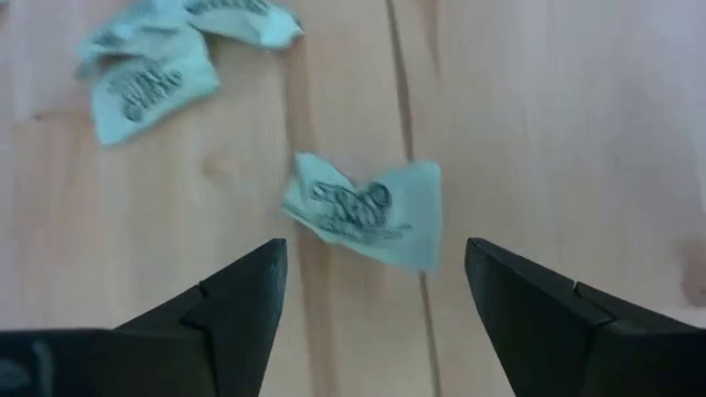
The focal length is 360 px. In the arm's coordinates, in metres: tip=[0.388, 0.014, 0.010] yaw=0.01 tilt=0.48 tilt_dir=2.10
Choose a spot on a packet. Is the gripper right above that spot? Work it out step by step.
Packet: pixel (364, 210)
Spot straight below the gripper: (391, 252)
Offset right in the picture ≈ -0.009 m
Offset up in the picture ≈ 0.014 m
Picture right, in the arm's axes = (cos(yaw), sin(yaw)) = (cos(0.01), sin(0.01)) = (1.000, 0.010)
Picture up, in the arm's axes = (-sin(yaw), cos(yaw)) = (-0.010, 1.000)
Move = offset right × picture right + offset up × picture up = -0.009 × (1.000, 0.010) + 0.014 × (-0.010, 1.000) = (-0.009, 0.014) m
Target = tip + move = (0.388, 0.014) + (-0.009, 0.014) = (0.379, 0.028) m
Distance to move = √((-0.009)² + 0.014²) = 0.017 m
Lined up (within 0.02 m)? 0.017 < 0.02, so yes
